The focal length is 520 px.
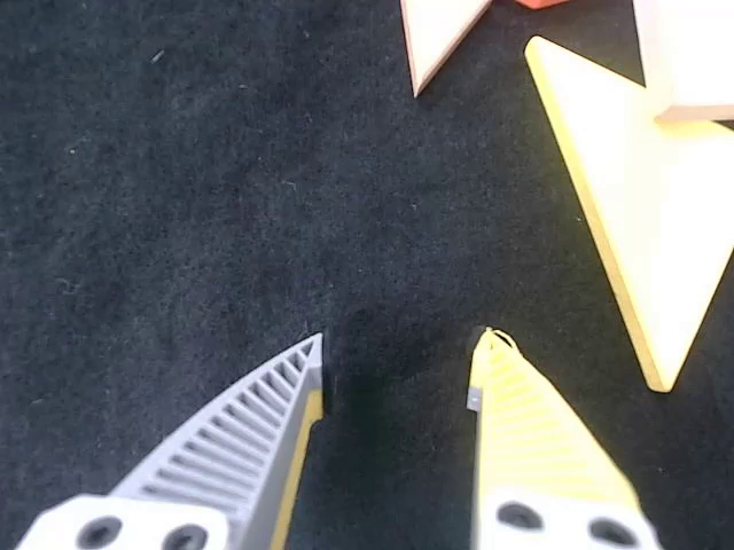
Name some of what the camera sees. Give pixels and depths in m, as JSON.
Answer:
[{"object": "small tan triangle", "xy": [443, 36], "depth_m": 0.134}, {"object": "big yellow triangle", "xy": [641, 207], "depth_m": 0.132}]

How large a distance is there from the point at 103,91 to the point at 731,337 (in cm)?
17.5

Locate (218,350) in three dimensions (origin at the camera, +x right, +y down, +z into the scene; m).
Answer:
(-0.034, 0.021, 0.132)

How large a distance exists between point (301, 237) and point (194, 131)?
40mm

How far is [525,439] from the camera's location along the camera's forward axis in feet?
0.284

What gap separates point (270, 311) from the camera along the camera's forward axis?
0.438 feet

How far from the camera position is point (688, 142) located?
0.441 ft

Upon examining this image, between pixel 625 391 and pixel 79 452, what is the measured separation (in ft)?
0.445

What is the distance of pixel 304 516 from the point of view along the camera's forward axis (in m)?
0.127

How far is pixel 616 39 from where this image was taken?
0.141 m

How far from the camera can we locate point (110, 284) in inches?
5.28

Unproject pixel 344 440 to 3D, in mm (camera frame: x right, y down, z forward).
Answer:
(-2, 43, 129)

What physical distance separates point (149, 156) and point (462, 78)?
0.280 ft

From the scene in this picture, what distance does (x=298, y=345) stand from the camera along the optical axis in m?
0.118

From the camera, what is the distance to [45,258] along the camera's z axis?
0.443 ft
